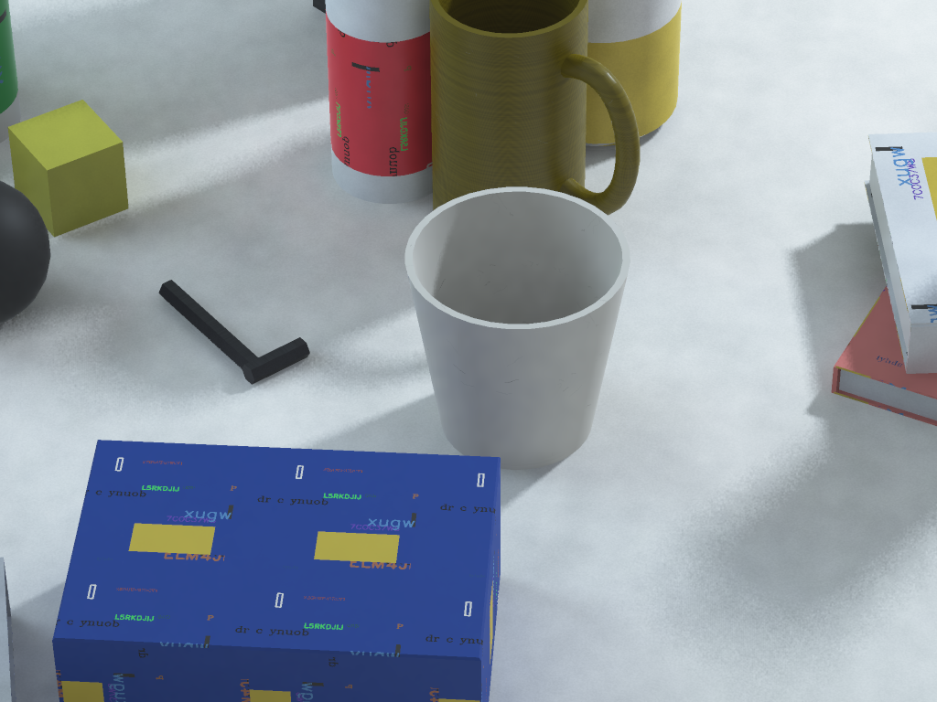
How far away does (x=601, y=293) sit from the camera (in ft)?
4.471

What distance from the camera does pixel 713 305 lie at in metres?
1.441

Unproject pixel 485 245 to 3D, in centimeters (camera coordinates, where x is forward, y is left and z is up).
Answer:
(137.5, -0.7, 4.2)

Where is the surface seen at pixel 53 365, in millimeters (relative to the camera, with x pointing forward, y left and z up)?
(1415, 169, -6)

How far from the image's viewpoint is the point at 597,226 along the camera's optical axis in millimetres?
1355

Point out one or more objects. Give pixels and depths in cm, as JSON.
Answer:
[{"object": "cup", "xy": [511, 280], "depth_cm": 138.6}, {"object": "hex key", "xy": [230, 343], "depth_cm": 141.3}]

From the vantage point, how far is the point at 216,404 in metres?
1.396

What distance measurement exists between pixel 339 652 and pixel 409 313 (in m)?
0.264

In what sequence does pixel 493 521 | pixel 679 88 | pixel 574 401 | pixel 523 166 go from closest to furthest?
pixel 493 521
pixel 574 401
pixel 523 166
pixel 679 88

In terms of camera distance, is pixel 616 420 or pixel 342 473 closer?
pixel 342 473

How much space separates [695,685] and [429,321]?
17.3cm

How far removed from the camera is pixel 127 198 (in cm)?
148.9

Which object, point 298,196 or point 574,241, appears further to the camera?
point 298,196

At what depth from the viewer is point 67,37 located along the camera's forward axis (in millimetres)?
1589

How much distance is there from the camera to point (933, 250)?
1.404m

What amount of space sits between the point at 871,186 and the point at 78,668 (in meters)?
0.438

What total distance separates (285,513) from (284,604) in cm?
4.7

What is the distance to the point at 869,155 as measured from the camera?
151.8cm
